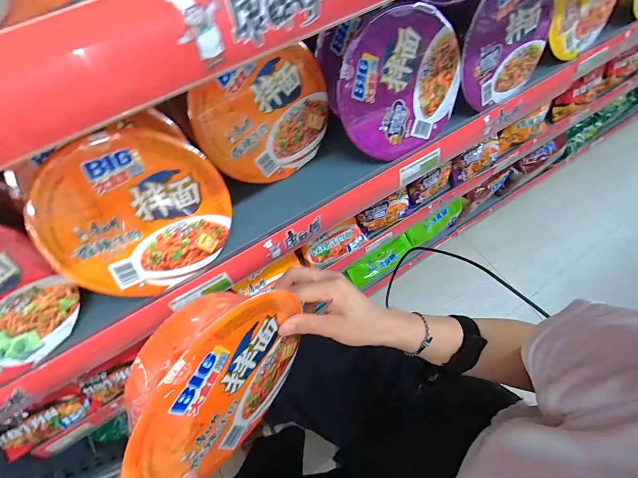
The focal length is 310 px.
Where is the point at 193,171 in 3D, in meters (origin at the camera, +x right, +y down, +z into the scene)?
(-0.139, -0.075, 0.348)

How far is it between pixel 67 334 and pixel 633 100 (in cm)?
166.2

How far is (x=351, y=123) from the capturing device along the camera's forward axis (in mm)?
415

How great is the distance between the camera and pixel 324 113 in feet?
1.469

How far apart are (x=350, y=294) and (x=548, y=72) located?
0.554 m

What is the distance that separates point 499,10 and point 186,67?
1.445ft

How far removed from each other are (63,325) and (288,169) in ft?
1.101

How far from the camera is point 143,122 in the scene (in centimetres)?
35.3

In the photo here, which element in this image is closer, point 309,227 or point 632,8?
point 309,227

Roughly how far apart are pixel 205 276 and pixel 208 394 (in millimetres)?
196

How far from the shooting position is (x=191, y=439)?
24.2 cm

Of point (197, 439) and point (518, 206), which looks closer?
point (197, 439)

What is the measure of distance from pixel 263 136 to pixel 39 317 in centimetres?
33.1

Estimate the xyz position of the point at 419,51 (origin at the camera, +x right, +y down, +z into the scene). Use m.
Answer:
(0.129, -0.242, 0.403)

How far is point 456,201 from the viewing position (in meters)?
0.910

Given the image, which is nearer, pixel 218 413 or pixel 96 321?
pixel 218 413

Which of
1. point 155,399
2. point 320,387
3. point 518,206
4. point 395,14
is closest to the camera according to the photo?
point 155,399

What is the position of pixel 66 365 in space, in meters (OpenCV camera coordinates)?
(-0.301, 0.151, 0.374)

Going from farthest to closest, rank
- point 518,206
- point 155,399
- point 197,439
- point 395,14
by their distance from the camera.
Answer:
1. point 518,206
2. point 395,14
3. point 197,439
4. point 155,399

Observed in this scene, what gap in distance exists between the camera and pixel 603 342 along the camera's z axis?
0.708 feet

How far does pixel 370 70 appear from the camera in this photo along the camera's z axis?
391 millimetres

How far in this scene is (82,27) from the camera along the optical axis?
14.7 cm

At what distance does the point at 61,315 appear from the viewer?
1.168 ft
